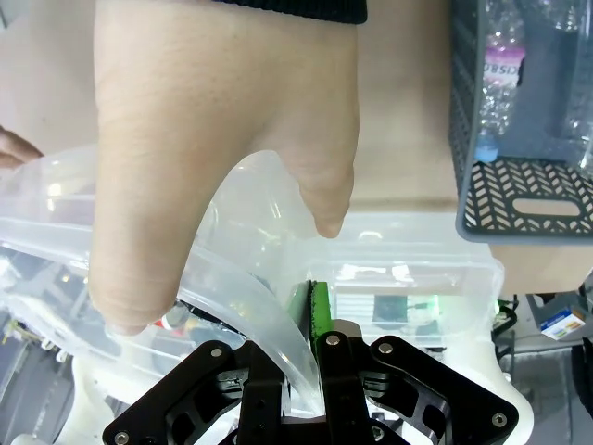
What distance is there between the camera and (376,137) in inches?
13.84

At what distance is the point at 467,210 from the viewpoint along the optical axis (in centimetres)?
28.5

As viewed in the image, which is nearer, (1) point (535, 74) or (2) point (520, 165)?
(1) point (535, 74)

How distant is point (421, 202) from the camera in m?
0.403

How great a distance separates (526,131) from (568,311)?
144.0 centimetres

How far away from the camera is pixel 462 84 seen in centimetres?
23.0

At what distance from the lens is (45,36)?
304 millimetres

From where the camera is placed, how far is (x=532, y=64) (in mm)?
243

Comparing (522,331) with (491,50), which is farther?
(522,331)

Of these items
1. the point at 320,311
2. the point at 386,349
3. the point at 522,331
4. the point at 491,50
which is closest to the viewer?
the point at 386,349

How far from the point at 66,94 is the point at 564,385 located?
3174mm

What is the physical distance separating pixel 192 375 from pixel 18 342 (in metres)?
6.155

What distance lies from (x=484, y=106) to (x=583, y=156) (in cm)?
16.3

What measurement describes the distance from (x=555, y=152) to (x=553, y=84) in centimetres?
8.5

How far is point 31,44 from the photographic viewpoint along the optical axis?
314 millimetres

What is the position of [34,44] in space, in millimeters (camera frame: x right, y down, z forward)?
(-365, -258, 313)

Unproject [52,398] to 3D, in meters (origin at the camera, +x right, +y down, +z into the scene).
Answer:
(-3.445, 2.374, 3.418)

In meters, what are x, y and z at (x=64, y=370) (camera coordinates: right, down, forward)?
(-3.343, 2.024, 3.731)

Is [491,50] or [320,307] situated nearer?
[320,307]

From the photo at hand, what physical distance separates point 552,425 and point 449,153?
8.719ft

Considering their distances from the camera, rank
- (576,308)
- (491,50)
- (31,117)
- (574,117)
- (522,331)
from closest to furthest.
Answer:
(491,50) < (574,117) < (31,117) < (576,308) < (522,331)

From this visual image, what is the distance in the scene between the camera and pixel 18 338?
154.82 inches

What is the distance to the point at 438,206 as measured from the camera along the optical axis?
400 mm
